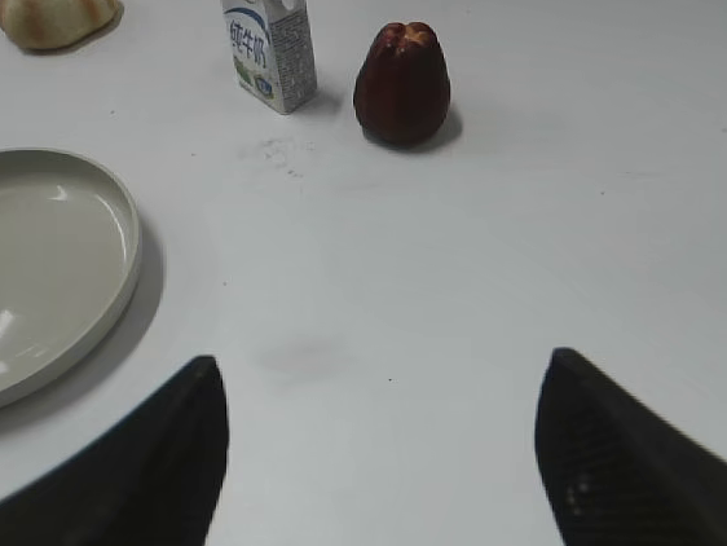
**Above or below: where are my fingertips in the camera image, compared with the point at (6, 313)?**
Below.

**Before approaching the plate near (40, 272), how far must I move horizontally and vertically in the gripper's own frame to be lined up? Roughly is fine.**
22 centimeters left, 10 centimeters down.

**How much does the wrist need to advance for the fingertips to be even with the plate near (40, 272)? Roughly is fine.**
About 29 centimeters.

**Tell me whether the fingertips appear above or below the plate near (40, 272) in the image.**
Below.

